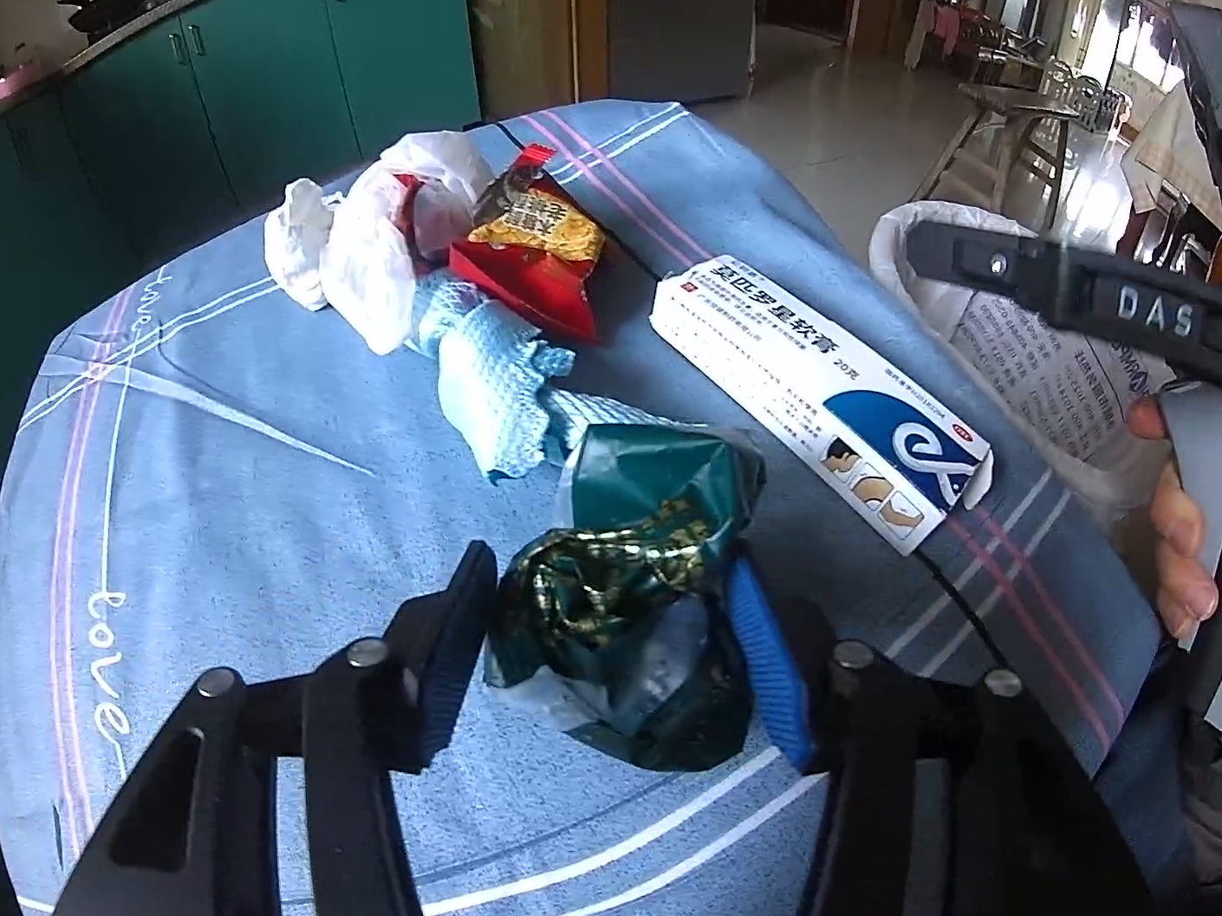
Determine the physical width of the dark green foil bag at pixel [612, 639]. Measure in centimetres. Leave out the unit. 5
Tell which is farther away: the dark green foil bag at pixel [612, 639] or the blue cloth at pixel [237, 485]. blue cloth
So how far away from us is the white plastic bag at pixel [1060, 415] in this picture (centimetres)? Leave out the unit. 33
